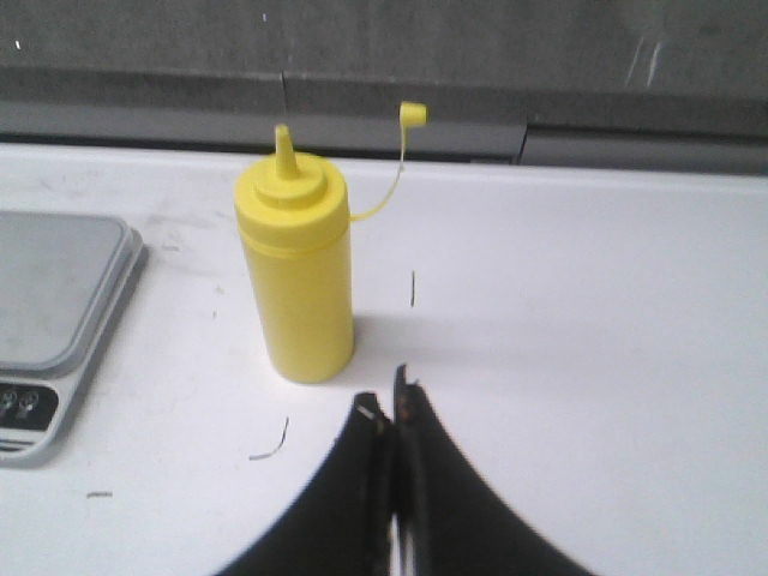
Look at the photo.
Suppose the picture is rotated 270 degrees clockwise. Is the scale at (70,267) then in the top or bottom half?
Bottom.

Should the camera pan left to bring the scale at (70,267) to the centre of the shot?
Yes.

